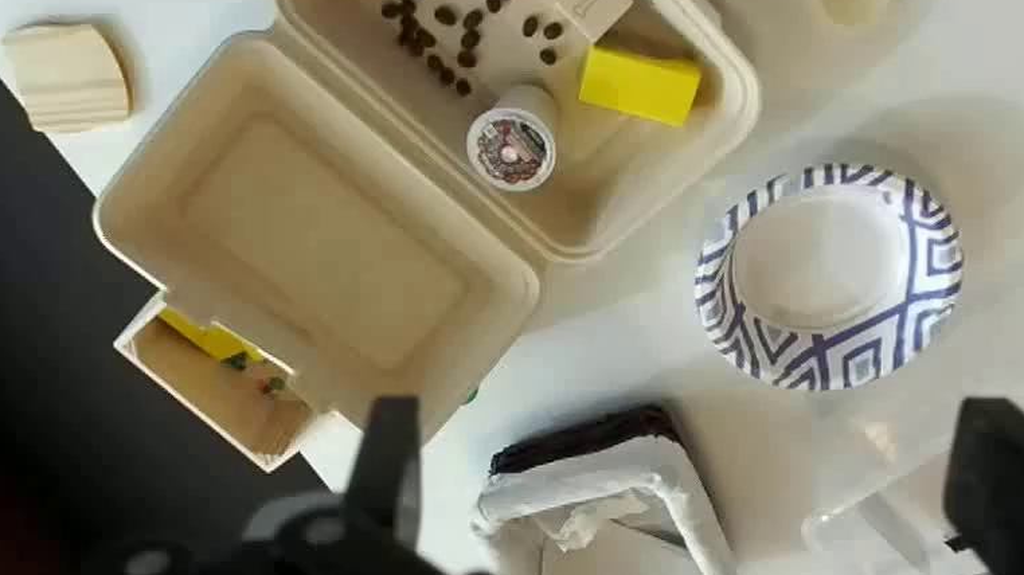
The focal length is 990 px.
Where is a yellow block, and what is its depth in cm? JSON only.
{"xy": [641, 85], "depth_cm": 53.1}
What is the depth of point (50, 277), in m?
0.999
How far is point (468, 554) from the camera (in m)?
0.784
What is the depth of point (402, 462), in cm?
13.4
